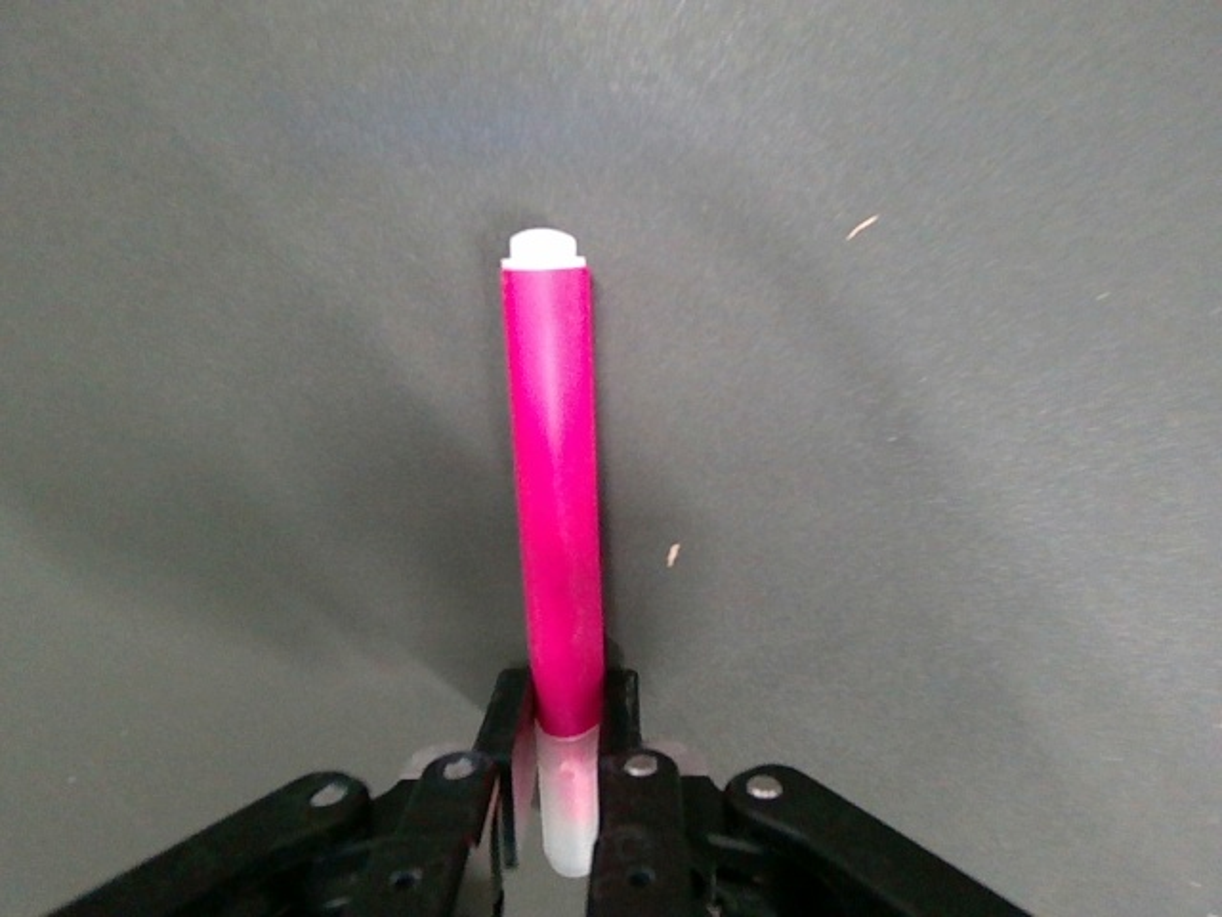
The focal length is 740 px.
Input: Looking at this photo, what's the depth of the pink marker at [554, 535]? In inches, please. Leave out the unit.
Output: 5.4
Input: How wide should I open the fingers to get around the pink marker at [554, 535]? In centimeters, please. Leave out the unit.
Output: 1.4
